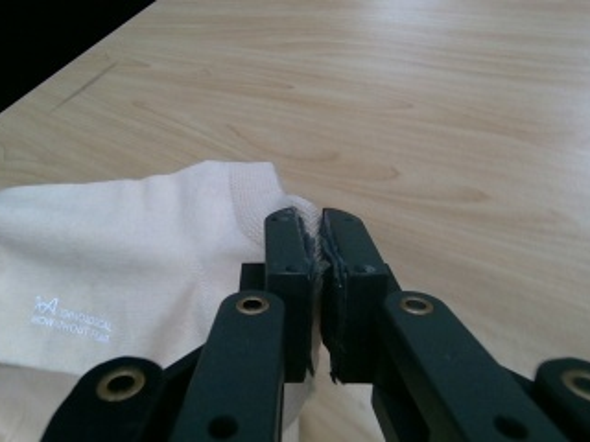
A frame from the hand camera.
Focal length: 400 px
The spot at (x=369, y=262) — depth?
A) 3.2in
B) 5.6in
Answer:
A
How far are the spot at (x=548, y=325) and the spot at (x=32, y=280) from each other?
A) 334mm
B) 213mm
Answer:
B
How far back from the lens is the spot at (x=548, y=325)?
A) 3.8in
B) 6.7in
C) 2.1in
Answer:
B
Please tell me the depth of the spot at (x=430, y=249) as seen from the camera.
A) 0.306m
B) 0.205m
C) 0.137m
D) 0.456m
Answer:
B
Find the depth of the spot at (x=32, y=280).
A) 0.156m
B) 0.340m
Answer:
A
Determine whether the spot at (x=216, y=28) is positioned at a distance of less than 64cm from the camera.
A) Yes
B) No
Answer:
A
